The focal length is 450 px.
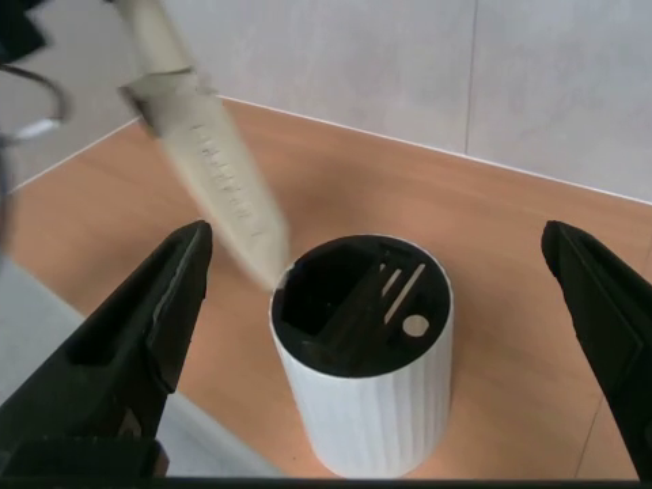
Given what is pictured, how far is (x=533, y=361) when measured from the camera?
1.611ft

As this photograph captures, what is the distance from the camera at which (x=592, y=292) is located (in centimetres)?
9.6

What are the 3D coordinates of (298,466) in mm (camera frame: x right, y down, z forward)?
(-28, 219, 435)

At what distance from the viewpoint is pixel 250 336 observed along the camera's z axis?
581 mm

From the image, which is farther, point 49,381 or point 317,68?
point 317,68

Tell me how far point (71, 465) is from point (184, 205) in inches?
31.81

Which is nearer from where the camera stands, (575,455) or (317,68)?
(575,455)

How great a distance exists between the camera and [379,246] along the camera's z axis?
1.251ft

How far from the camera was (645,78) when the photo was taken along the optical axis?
1.771ft

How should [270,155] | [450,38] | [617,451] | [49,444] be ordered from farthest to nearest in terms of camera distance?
[270,155] → [450,38] → [617,451] → [49,444]

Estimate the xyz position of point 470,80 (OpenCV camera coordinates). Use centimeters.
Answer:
(22.8, -25.9, 68.8)

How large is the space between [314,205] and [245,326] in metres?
0.261

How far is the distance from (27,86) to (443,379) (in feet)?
3.236

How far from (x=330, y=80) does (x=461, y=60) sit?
0.278 metres

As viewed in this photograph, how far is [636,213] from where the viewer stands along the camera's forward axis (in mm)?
623

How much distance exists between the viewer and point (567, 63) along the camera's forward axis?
1.922ft

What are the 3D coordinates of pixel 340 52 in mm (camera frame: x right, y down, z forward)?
(26, -351, 805)

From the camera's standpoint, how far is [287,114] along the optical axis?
1015 mm

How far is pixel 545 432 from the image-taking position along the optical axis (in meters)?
0.434

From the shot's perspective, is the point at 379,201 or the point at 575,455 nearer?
the point at 575,455

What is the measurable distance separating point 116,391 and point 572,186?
0.756 metres

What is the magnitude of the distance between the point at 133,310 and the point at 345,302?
0.895 feet

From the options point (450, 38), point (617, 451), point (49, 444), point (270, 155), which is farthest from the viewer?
point (270, 155)
